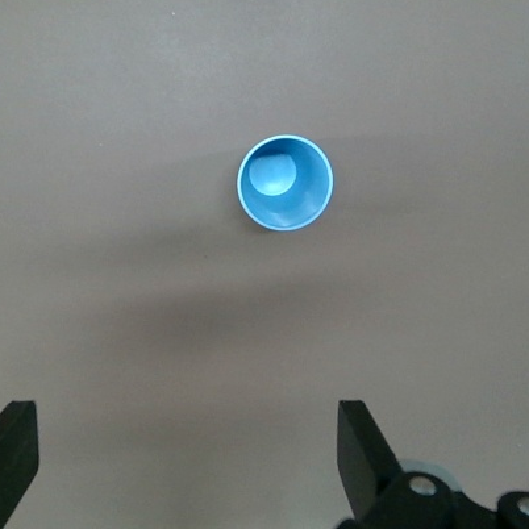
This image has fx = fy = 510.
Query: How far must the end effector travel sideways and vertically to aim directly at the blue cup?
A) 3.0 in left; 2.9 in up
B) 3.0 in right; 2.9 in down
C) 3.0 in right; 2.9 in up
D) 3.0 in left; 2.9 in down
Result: C)
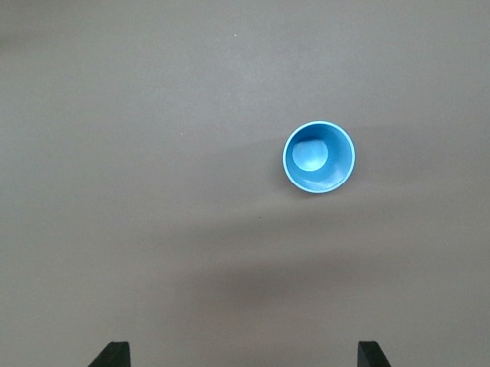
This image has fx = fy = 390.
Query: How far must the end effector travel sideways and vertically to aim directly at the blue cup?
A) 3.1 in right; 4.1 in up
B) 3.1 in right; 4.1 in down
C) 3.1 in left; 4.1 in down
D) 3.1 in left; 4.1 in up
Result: A)
